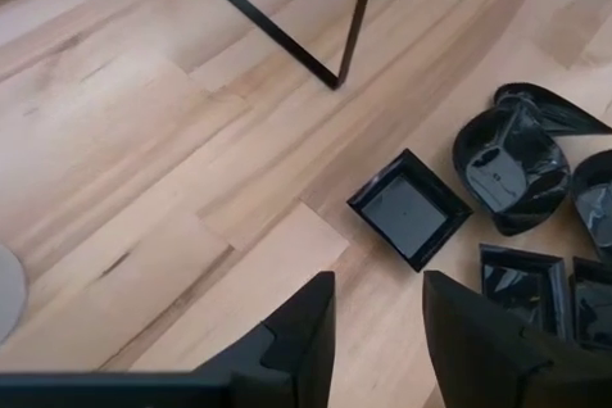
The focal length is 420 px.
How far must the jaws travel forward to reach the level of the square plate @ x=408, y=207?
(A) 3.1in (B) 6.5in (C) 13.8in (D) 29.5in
B
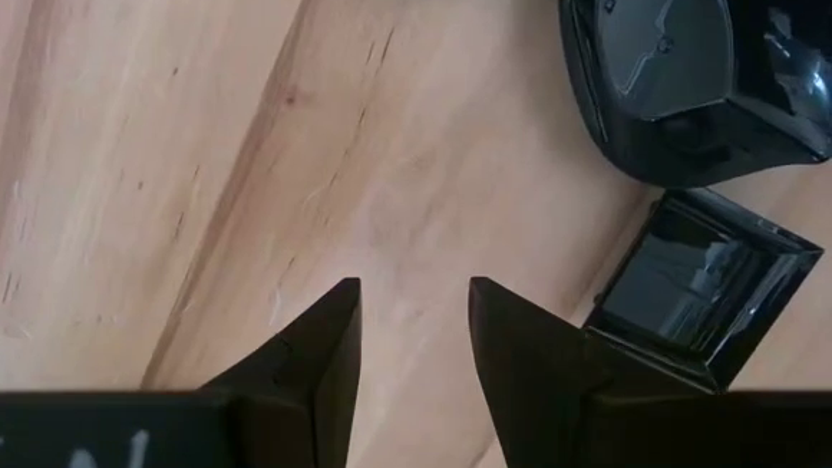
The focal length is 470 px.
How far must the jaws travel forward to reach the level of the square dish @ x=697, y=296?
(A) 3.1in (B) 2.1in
B
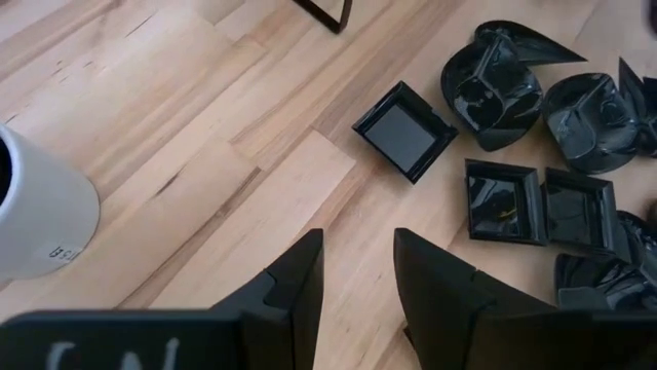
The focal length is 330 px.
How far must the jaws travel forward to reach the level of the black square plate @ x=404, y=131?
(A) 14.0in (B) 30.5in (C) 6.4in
C
